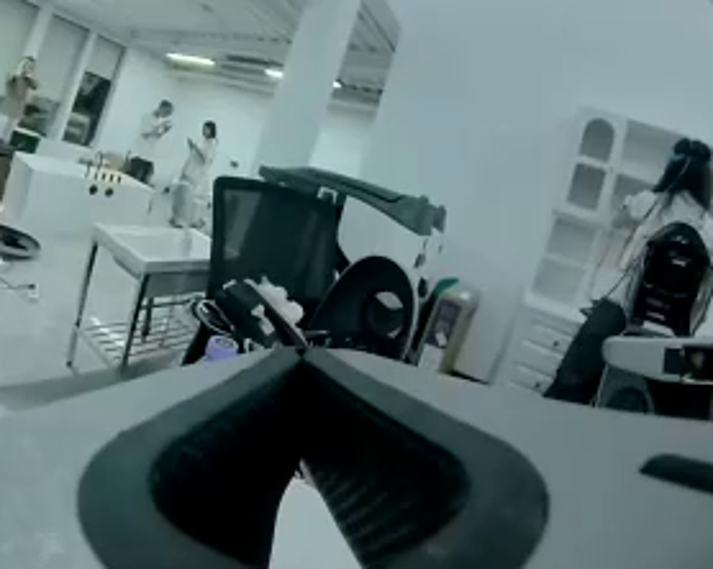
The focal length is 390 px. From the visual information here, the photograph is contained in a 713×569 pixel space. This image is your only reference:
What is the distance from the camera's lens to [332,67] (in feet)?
6.297

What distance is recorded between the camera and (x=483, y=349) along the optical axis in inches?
97.03

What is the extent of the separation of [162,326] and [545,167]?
8.054ft

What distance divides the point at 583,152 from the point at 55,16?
5.814 meters

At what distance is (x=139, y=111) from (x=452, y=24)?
12.666ft

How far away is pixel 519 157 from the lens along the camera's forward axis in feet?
7.566

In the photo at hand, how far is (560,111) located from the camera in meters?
2.175

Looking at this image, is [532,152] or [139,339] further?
[532,152]

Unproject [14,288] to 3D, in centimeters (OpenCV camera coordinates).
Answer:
(-217.9, 17.9, 198.9)

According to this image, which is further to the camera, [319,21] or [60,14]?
[60,14]

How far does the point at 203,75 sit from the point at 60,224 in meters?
2.720

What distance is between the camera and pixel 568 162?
2.051 meters

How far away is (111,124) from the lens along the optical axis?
12.620 feet

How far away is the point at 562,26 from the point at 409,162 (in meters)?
1.431

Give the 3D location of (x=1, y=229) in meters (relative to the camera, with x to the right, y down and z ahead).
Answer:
(-2.720, -0.235, 2.257)

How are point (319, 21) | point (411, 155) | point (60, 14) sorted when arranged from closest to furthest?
point (319, 21)
point (411, 155)
point (60, 14)

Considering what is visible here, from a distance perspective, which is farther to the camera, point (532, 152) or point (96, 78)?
point (96, 78)

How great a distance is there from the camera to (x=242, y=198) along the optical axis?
1.059 meters

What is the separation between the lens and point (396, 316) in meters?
1.305

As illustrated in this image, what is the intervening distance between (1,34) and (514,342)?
654.2cm

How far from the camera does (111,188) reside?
11.343 ft

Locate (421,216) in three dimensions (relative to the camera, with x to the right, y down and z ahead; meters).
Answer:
(0.250, -0.248, 1.454)

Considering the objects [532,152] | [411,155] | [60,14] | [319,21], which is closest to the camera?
[319,21]
